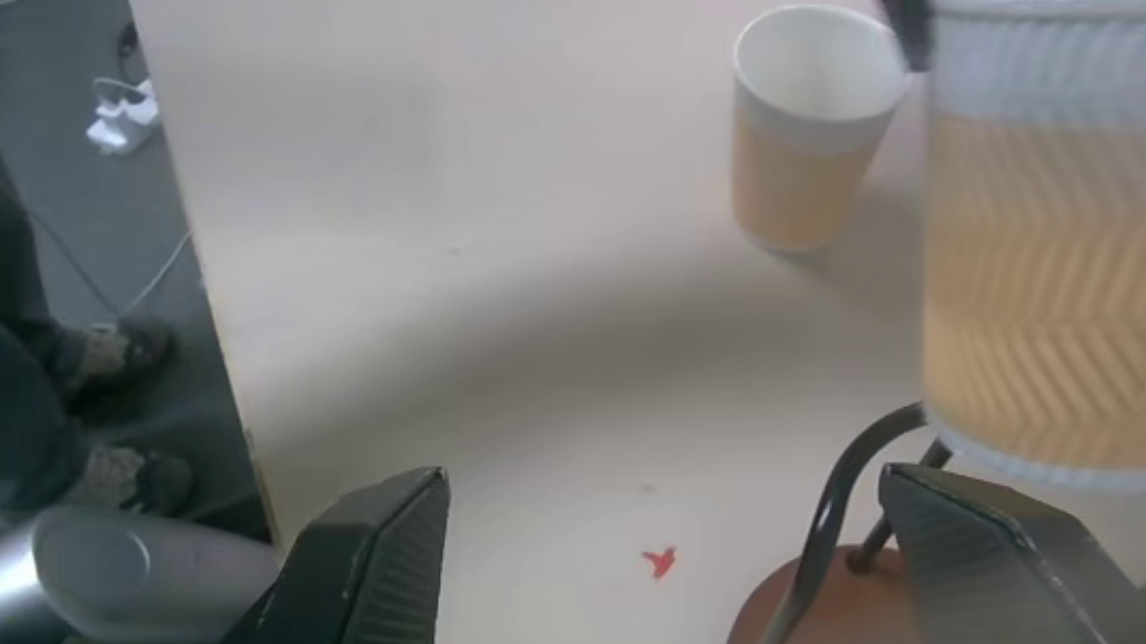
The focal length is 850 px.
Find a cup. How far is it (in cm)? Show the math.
Position in the image: (822, 73)
Edges: (821, 7), (821, 244)
Size in the image = 244 − 7 = 237 px
Physical size ≈ 10.1 cm
Distance from the camera = focal length × physical size ÷ size in the image = 850 × 10.1 ÷ 237 = 36.2 cm
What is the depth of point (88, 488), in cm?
107.6
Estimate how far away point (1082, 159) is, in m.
0.130
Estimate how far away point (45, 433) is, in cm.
98.5
